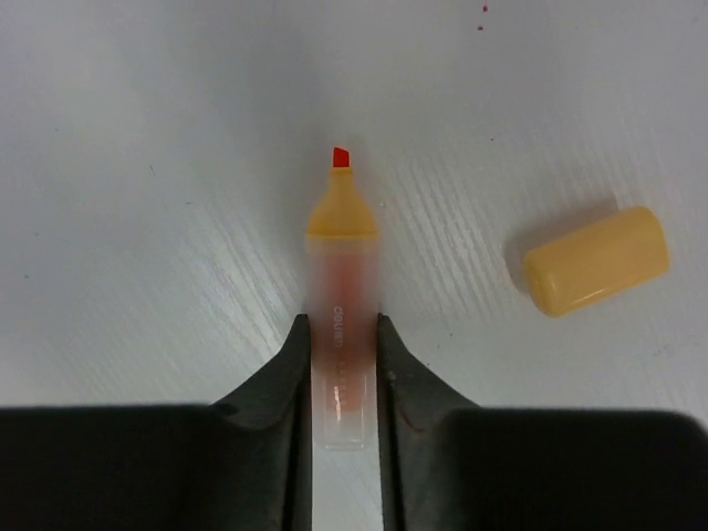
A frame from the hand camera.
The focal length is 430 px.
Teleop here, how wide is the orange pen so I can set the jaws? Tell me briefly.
2.3 cm or so.
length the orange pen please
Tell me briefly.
About 10.0 cm.
